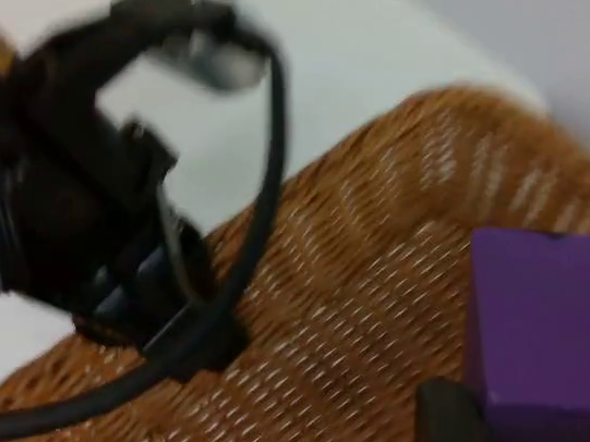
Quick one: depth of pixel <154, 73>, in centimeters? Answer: 62.5 cm
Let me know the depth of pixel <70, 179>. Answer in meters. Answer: 0.228 m
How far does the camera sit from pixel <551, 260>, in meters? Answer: 0.127 m
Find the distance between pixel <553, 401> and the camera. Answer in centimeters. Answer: 10.0 cm
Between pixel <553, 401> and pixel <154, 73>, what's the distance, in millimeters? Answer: 576 mm
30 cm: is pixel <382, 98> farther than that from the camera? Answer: yep
